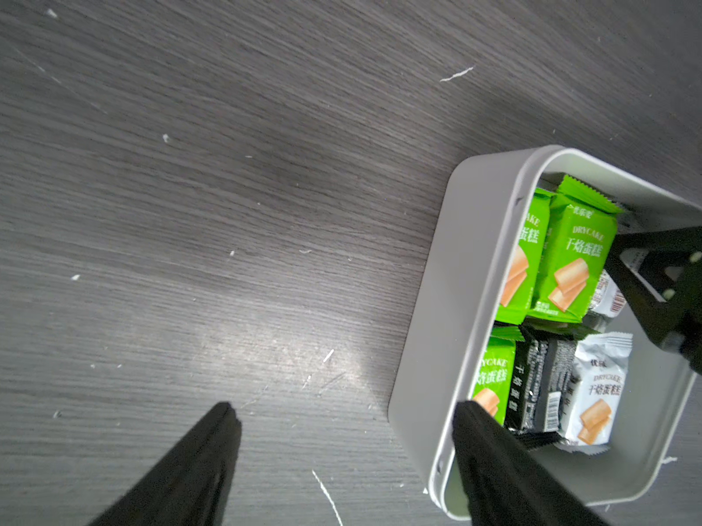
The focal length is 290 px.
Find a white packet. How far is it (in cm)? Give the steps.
Location: (600, 362)
Endpoints: (579, 445), (609, 333)
Apparent size = sqrt((609 - 579)^2 + (445 - 333)^2) = 116 px
True size ≈ 7.6 cm
Distance = focal length * true size / apparent size = 290 * 7.6 / 116 = 19.0 cm
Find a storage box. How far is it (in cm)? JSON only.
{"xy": [492, 183], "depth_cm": 14.5}
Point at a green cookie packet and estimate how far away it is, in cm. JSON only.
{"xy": [492, 388], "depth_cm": 17.1}
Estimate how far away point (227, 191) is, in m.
0.147
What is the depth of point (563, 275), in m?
0.179
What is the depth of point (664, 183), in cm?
23.8
